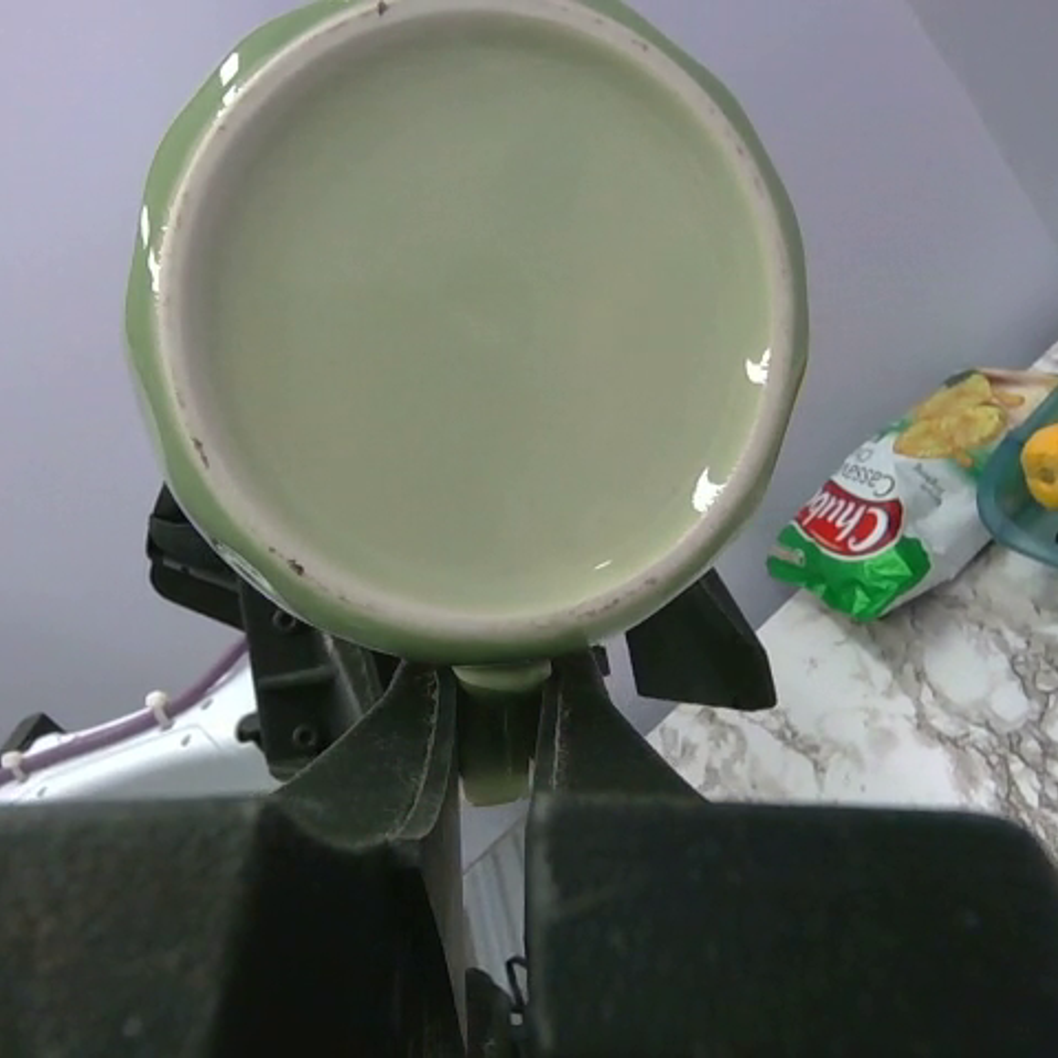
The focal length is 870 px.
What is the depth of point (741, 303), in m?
0.099
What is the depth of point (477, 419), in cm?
9.7
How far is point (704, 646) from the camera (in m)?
0.203
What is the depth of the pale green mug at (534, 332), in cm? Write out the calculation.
True size ≈ 7.4 cm
Opposite edges: (128, 332), (805, 332)
Apparent size = 805 - 128 = 677 px
Distance from the camera = focal length × true size / apparent size = 870 × 7.4 / 677 = 9.5 cm
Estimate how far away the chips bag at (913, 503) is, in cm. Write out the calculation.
True size ≈ 23.7 cm
Opposite edges: (820, 597), (1043, 374)
Apparent size = √((1043 - 820)² + (597 - 374)²) = 315 px
Distance from the camera = focal length × true size / apparent size = 870 × 23.7 / 315 = 65.5 cm
